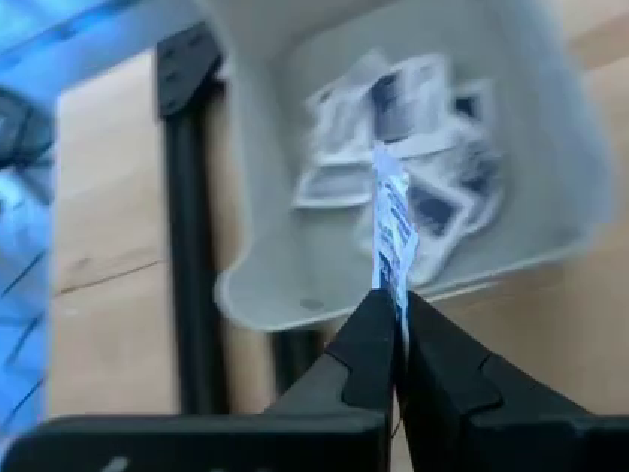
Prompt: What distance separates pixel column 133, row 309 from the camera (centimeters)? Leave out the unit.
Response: 29.3

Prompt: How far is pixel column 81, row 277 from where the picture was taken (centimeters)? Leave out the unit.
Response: 32.0

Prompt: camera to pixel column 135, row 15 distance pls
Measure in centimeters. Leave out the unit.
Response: 147.5

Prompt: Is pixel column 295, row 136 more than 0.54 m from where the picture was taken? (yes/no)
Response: no

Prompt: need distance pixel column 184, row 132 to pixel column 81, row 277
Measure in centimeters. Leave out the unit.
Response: 11.5

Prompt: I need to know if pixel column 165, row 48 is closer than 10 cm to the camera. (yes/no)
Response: no

